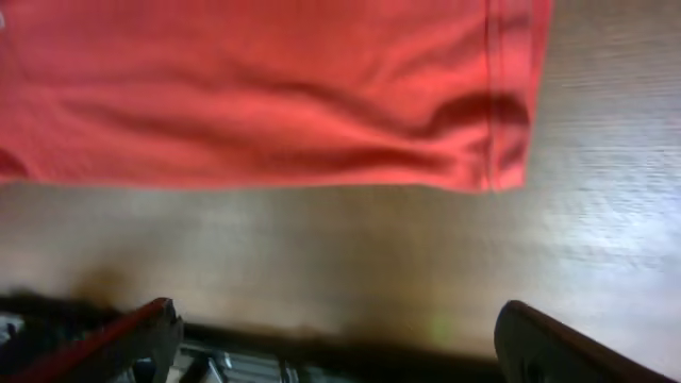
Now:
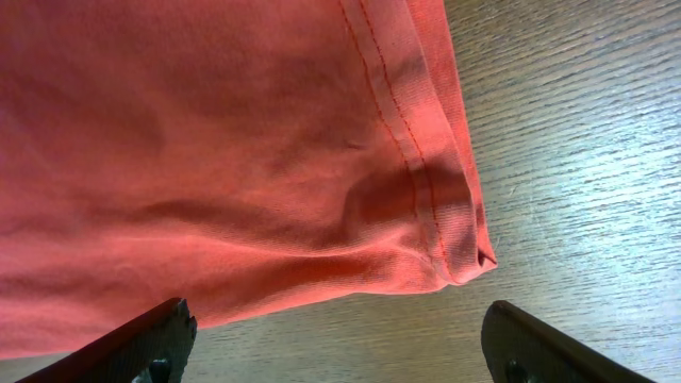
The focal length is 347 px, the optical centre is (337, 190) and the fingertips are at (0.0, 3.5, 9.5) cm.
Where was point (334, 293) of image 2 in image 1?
[404, 178]
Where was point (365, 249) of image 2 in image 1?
[437, 150]
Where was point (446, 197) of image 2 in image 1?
[508, 123]
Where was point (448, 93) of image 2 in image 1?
[537, 48]
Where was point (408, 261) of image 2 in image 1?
[466, 166]
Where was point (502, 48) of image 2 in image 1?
[583, 26]
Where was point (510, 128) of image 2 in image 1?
[567, 84]
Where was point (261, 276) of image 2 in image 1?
[354, 153]
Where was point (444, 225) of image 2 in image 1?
[502, 144]
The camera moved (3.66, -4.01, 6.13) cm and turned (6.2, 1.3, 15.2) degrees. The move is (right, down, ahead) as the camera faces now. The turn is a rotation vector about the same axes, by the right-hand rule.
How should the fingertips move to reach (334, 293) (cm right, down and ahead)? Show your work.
Same point in image 1: (404, 178)
Lens distortion: small
Without the rotation = (404, 178) rotated by (-6.2, -1.3, -15.2) degrees = (395, 199)
Shift in y = 199 − 293 = -94 px
Pixels from centre = 199 − 190 = 9 px
Depth = (focal length × move down − pixels from centre × move ahead) ÷ shift = (347 × (-4.01) − 9 × 6.13) ÷ (-94) = (-1391.47 − 55.17) ÷ (-94) = -1446.64 ÷ (-94) = 15.4 cm
Right of the camera = (x − centre x) × depth ÷ focal length = (334 − 337) × 15.4 ÷ 347 = -0.1 cm
Down from the camera = (y − centre y) × depth ÷ focal length = (293 − 190) × 15.4 ÷ 347 = 4.6 cm
Offset = (right, down, depth) − fingertips = (-0.1, 4.6, 15.4) − (0.0, 3.5, 9.5) = (-0.1, 1.1, 5.9) cm
Is that point where the fingertips would close? no
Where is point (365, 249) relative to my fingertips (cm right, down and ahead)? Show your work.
Same point in image 1: (437, 150)
Lens distortion: small
Without the rotation = (437, 150) rotated by (-6.2, -1.3, -15.2) degrees = (419, 164)
Shift in y = 164 − 249 = -85 px
Pixels from centre = 164 − 190 = -26 px
Depth = (focal length × move down − pixels from centre × move ahead) ÷ shift = (347 × (-4.01) − (-26) × 6.13) ÷ (-85) = (-1391.47 − (-159.38)) ÷ (-85) = -1232.09 ÷ (-85) = 14.5 cm
Right of the camera = (x − centre x) × depth ÷ focal length = (365 − 337) × 14.5 ÷ 347 = 1.2 cm
Down from the camera = (y − centre y) × depth ÷ focal length = (249 − 190) × 14.5 ÷ 347 = 2.5 cm
Offset = (right, down, depth) − fingertips = (1.2, 2.5, 14.5) − (0.0, 3.5, 9.5) = (1.2, -1.0, 5.0) cm
Is that point where the fingertips would close? no
